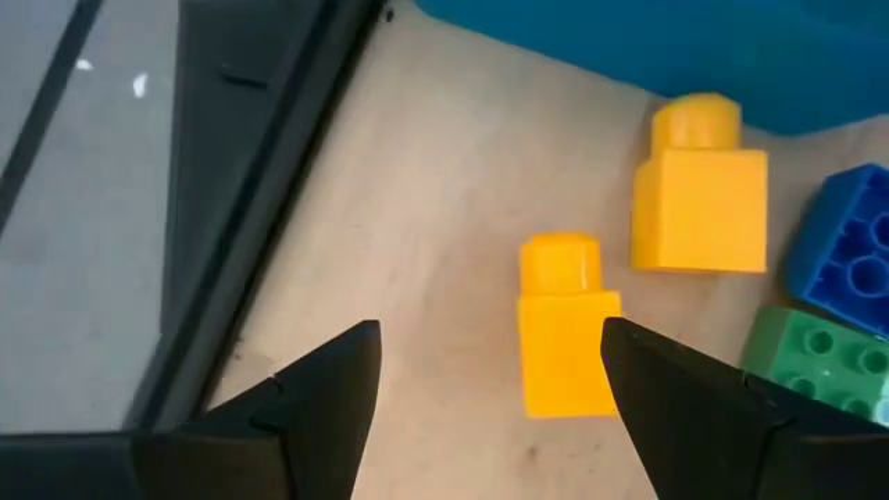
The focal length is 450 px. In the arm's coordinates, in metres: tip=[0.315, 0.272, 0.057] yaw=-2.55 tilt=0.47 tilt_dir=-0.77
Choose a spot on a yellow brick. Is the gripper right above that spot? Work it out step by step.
Yellow brick: pixel (566, 327)
Where the gripper would land: (493, 323)
Error right in the image ≈ 0.022 m
Error up in the image ≈ 0.000 m
Image right, in the arm's axes = (cos(yaw), sin(yaw)) = (cos(-2.55), sin(-2.55)) = (-0.830, -0.558)
Image up, in the arm's axes = (-sin(yaw), cos(yaw)) = (0.558, -0.830)
Move = error right × image right + error up × image up = 0.022 × (-0.830, -0.558) + 0.000 × (0.558, -0.830) = (-0.018, -0.012) m
Target = tip + move = (0.315, 0.272) + (-0.018, -0.012) = (0.297, 0.260) m
Length of the move = √((-0.018)² + (-0.012)²) = 0.022 m
Lined up (within 0.02 m)? 0.022 ≥ 0.02, so no
